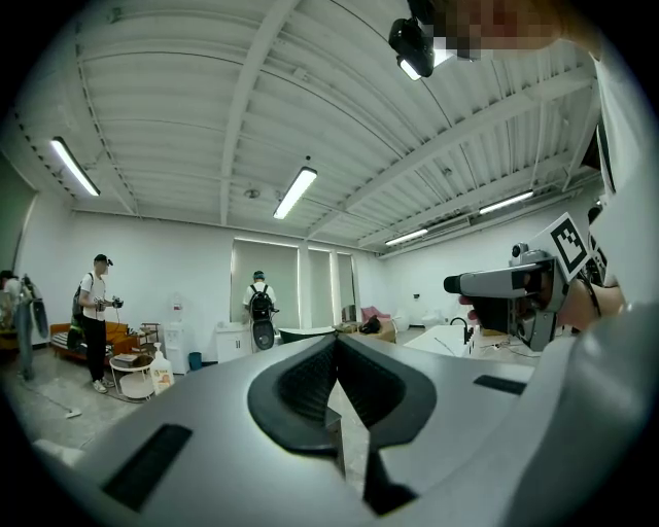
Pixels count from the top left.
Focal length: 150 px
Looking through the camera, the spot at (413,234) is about 3.490 metres away.
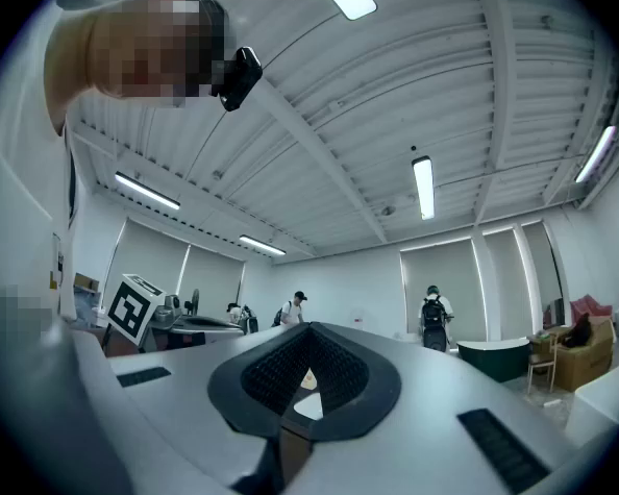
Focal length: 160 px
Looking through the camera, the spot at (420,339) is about 2.080 metres away.
